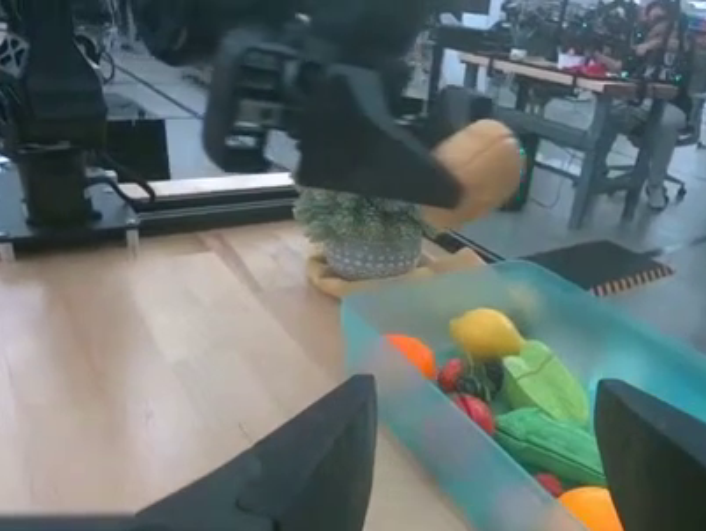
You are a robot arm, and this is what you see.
> How far ahead of your fingertips is the tupperware at (x=691, y=396), counting only the way the gripper faces in millimeters? No need to be exact.
257
> Is the gripper going to be short of the potato at (x=485, y=162) even after moving 80 mm in the direction it points? True or false?
true
> Can you see if the tupperware at (x=691, y=396) is left of the fingertips? True or false?
false
> pointing line of jaws within 42 mm of the potato at (x=485, y=162)
True or false?
true
